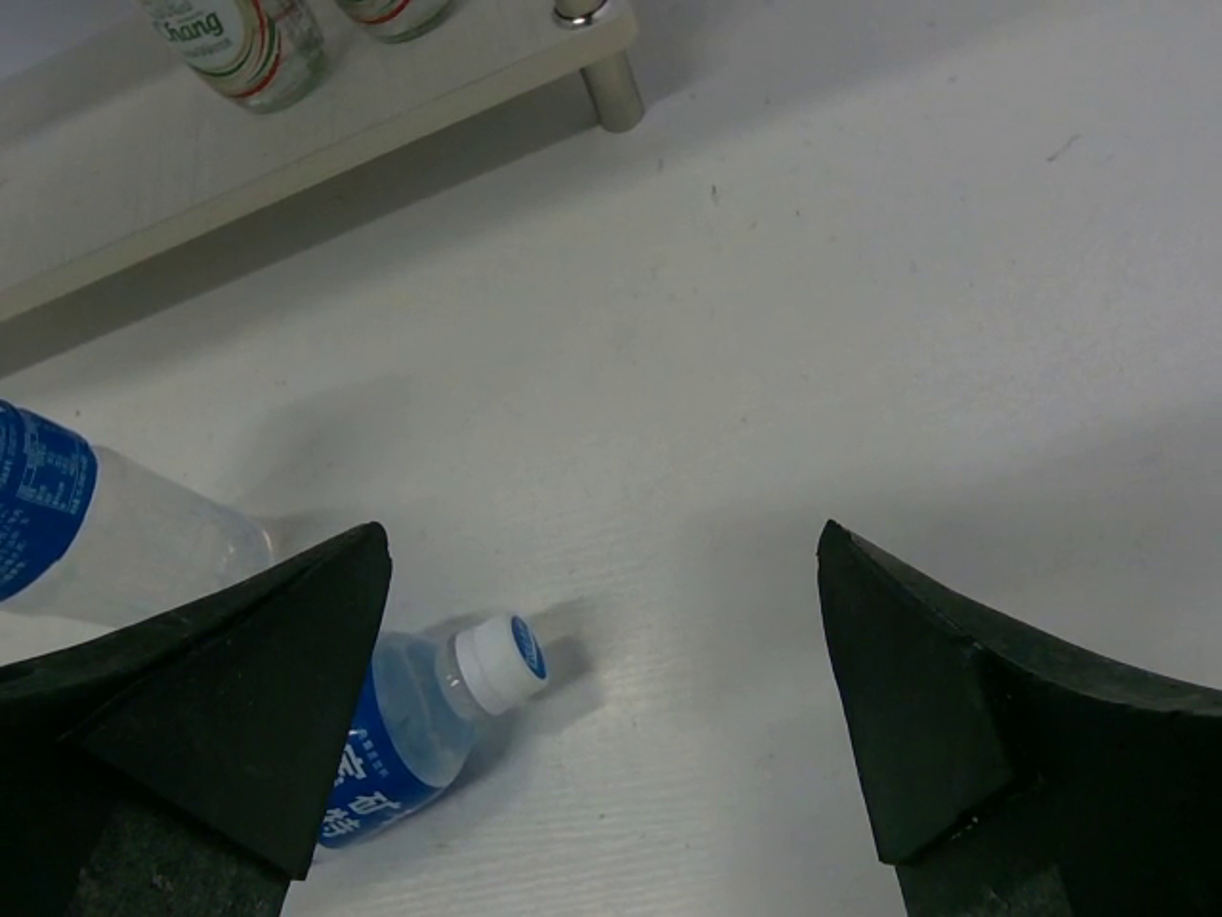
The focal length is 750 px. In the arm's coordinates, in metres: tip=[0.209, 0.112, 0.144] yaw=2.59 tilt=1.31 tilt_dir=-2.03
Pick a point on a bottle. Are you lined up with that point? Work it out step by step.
Bottle: at (107, 543)
Spot straight below the gripper: (730, 656)
Offset right in the picture ≈ -0.209 m
Offset up in the picture ≈ 0.034 m
Picture right, in the arm's axes = (cos(yaw), sin(yaw)) = (cos(2.59), sin(2.59)) = (-0.852, 0.524)
Picture up, in the arm's axes = (-sin(yaw), cos(yaw)) = (-0.524, -0.852)
Move = offset right × picture right + offset up × picture up = -0.209 × (-0.852, 0.524) + 0.034 × (-0.524, -0.852) = (0.160, -0.138) m
New position = tip + move = (0.209, 0.112) + (0.160, -0.138) = (0.369, -0.026) m
Distance to move = √(0.160² + (-0.138)²) = 0.211 m
Lined up (within 0.02 m)? 0.211 ≥ 0.02, so no
